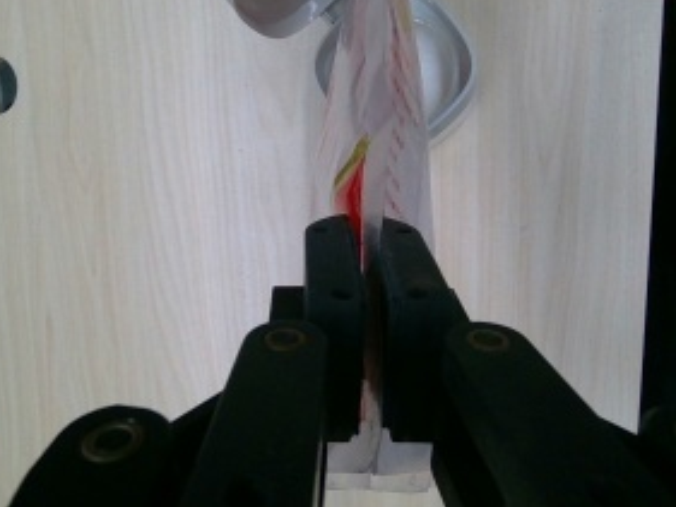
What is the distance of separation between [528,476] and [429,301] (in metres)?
0.034

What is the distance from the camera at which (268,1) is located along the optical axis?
0.234 metres

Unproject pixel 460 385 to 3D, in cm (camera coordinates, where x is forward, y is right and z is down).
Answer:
(7.0, 1.6, 1.8)

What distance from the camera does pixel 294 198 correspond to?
396 millimetres

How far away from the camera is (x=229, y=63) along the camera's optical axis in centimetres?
39.4

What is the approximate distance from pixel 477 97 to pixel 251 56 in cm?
16.7

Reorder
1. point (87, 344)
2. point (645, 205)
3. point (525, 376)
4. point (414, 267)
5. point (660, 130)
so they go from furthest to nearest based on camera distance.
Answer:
point (87, 344)
point (660, 130)
point (645, 205)
point (414, 267)
point (525, 376)

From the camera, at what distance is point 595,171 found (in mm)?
344

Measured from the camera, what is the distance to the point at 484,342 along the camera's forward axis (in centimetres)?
7.6

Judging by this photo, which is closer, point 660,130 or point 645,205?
point 645,205

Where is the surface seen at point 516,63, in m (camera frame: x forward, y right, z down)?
(0.347, 0.117, -0.125)

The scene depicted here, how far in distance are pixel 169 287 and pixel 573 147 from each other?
322 millimetres

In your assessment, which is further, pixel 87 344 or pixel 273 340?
pixel 87 344

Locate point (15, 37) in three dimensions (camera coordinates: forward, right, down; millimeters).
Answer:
(437, -274, -184)

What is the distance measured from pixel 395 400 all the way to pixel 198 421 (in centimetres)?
3.2

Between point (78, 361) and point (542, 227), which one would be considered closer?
point (542, 227)

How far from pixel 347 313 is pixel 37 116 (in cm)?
46.2

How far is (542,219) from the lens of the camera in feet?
1.165

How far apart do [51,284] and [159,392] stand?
0.140 metres

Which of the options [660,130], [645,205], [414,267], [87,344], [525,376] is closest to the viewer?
[525,376]

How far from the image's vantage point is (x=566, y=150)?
0.346m

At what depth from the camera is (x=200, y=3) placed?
39.4cm

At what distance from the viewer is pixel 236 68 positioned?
1.291 feet
